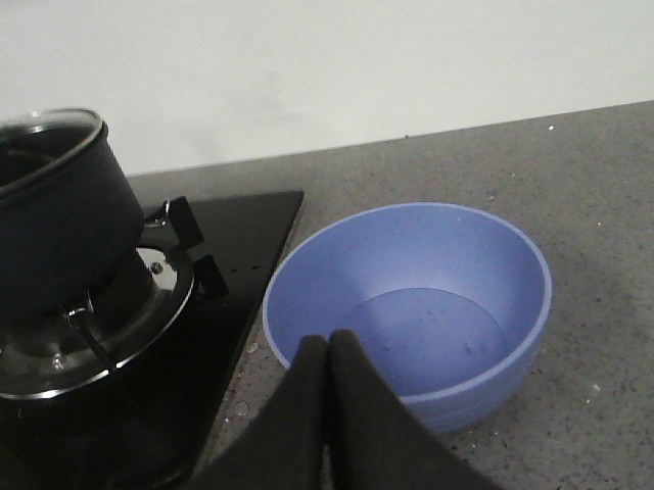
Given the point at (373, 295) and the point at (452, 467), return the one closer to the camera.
The point at (452, 467) is nearer the lens.
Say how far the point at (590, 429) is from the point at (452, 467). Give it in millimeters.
They're about 227 millimeters apart.
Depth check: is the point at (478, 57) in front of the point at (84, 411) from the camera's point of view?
No
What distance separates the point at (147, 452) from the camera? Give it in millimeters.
It's roughly 292 millimeters from the lens.
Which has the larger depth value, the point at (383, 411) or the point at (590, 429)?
The point at (590, 429) is more distant.
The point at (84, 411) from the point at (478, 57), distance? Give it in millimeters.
That's roughly 477 millimeters.
